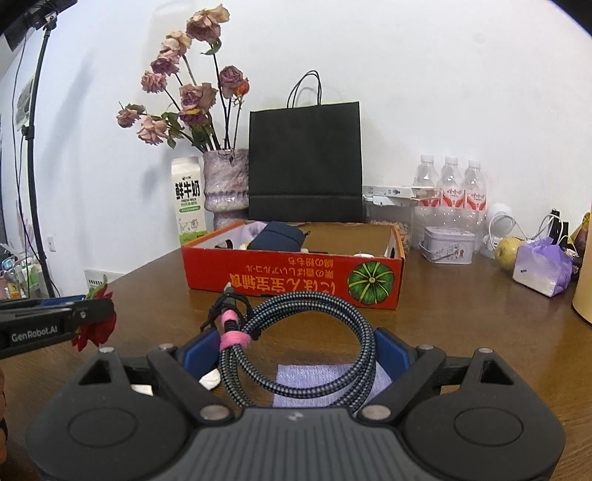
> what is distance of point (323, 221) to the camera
58.2 centimeters
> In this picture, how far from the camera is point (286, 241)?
42.8 centimeters
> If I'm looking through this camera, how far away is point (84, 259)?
102.7 centimeters
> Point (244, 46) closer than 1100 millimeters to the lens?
yes
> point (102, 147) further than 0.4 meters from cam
yes
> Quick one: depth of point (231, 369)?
12.1 centimeters
